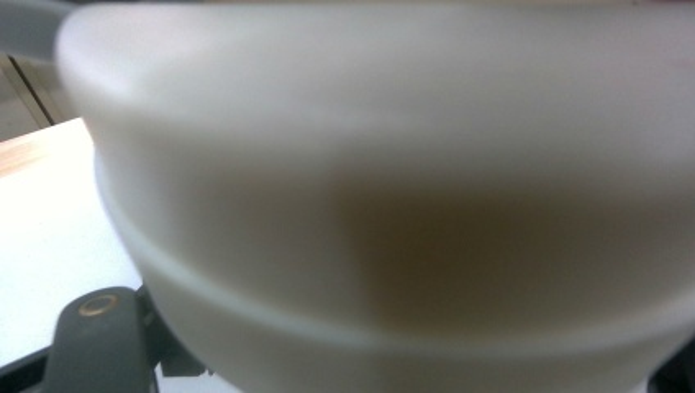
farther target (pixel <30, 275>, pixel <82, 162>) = pixel <82, 162>
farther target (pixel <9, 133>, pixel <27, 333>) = pixel <9, 133>
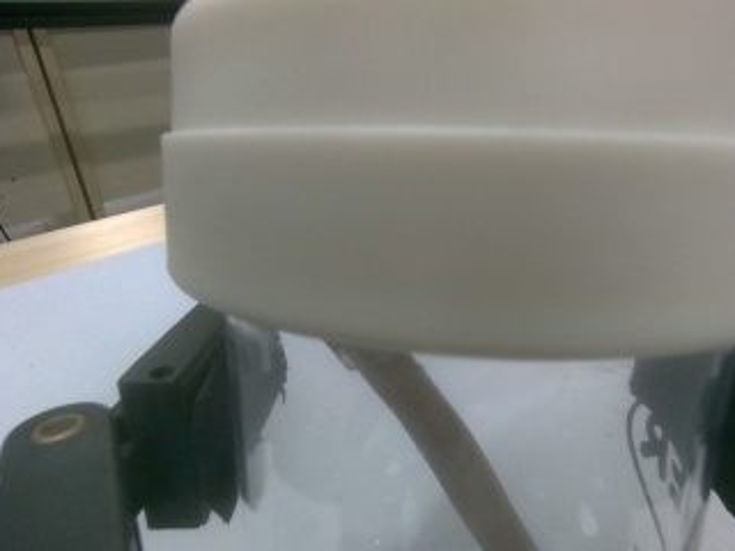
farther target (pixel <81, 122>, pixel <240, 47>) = pixel <81, 122>
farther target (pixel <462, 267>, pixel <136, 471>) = pixel <136, 471>
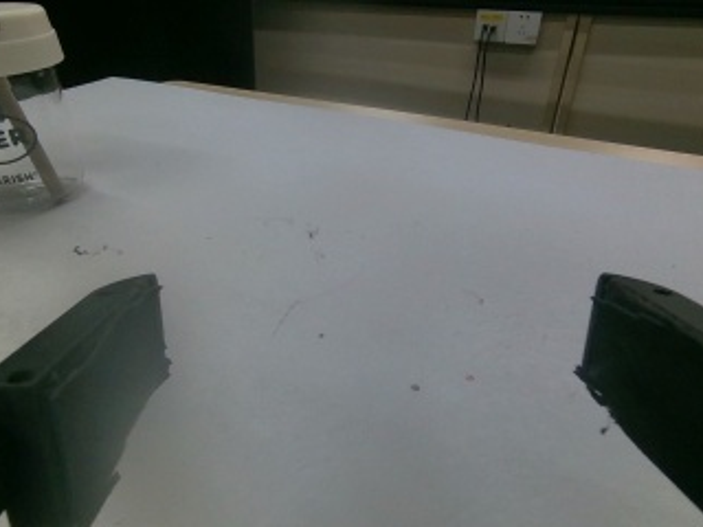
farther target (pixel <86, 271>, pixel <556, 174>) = pixel <556, 174>
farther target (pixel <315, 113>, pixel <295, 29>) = pixel <295, 29>
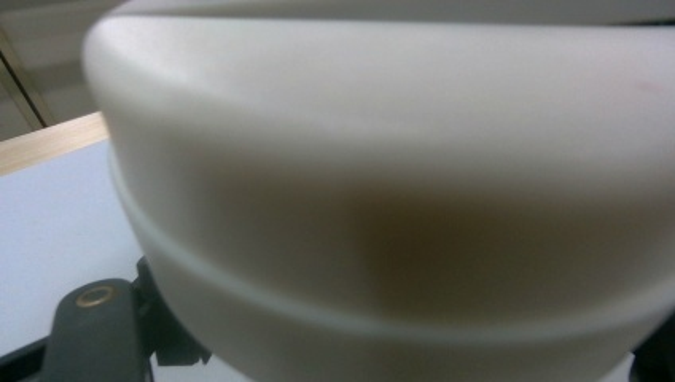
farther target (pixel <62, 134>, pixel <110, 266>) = pixel <62, 134>
